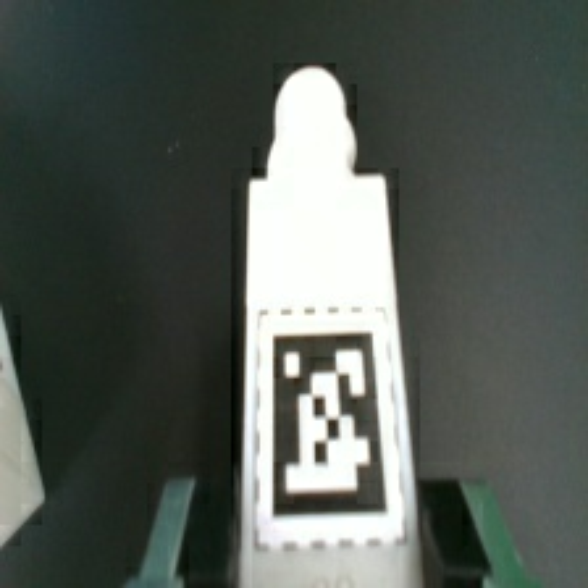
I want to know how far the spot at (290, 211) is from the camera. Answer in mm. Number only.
84
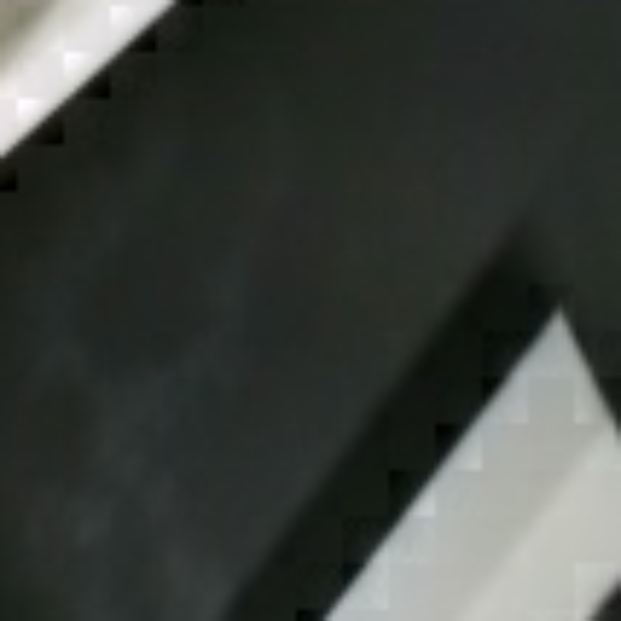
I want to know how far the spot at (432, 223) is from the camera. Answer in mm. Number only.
223
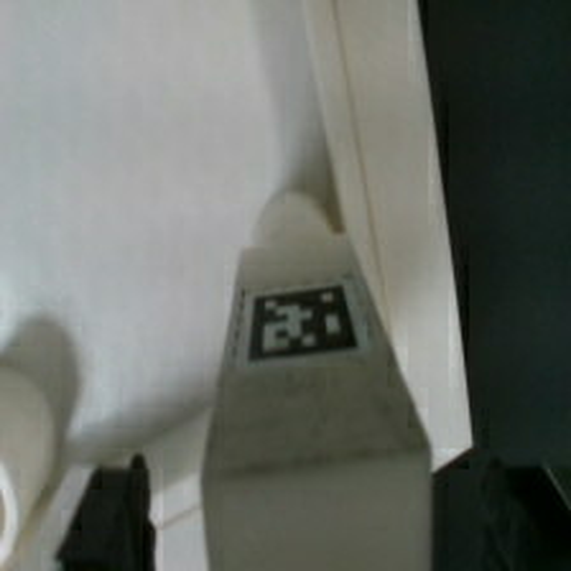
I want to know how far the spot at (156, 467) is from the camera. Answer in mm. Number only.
149
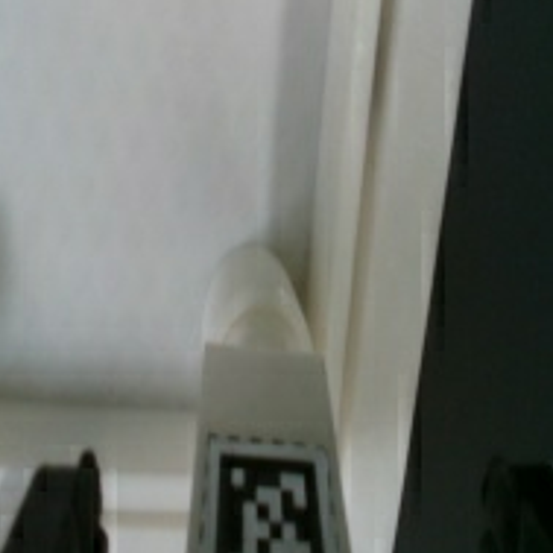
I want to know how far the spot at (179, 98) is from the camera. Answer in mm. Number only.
145
